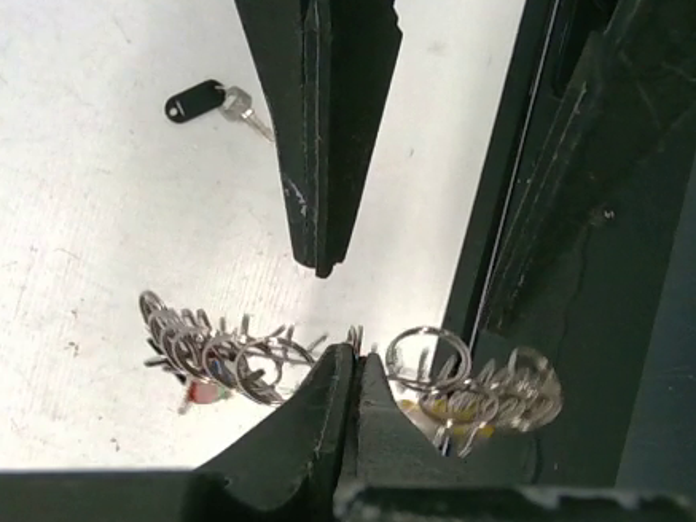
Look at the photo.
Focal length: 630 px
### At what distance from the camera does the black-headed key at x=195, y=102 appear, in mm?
491

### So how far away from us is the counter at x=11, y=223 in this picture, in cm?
48.7

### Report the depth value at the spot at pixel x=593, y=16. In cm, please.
49.0

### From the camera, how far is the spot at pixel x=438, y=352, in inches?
18.8

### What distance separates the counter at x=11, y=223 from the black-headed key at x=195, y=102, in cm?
16.7

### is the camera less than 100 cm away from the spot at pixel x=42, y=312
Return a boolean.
True

